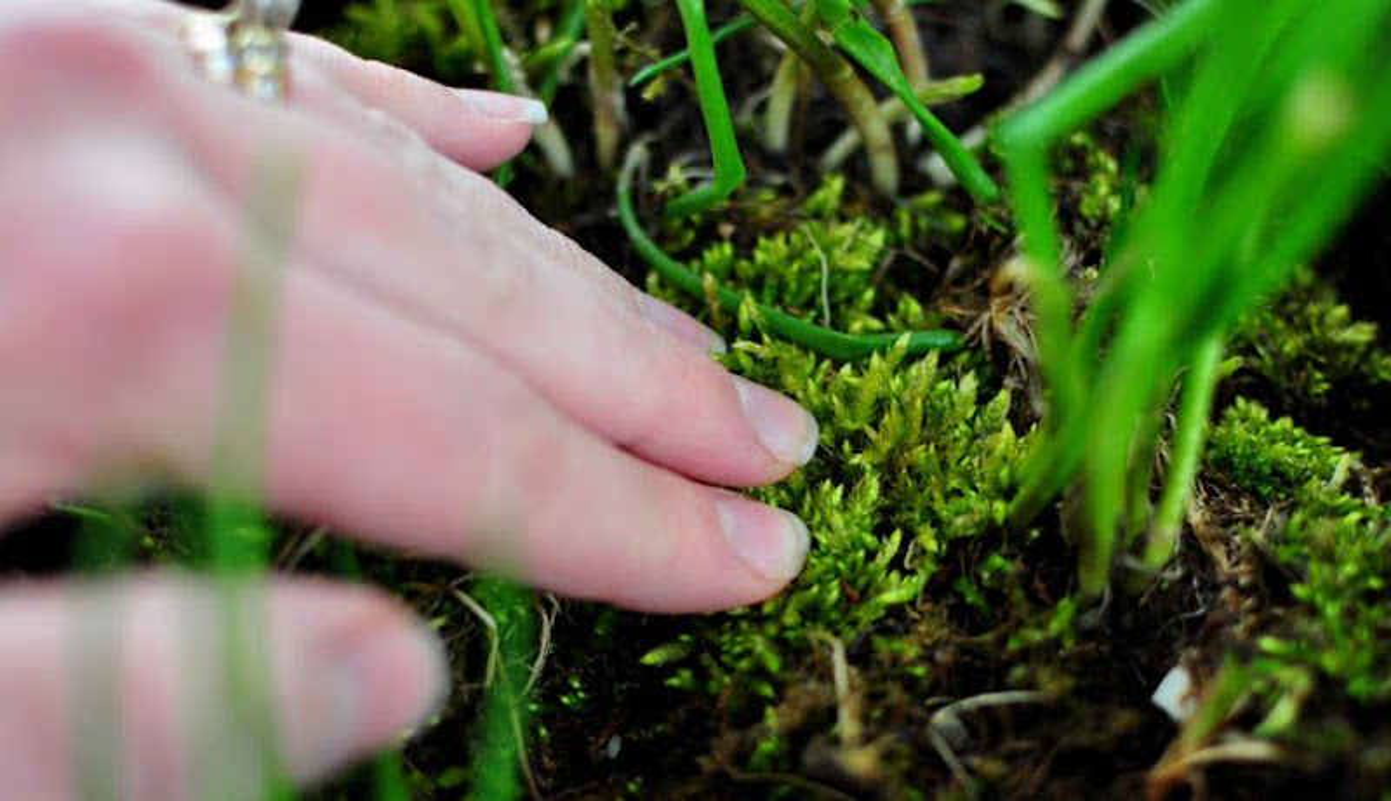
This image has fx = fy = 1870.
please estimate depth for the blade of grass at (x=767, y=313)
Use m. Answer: approximately 0.270 m
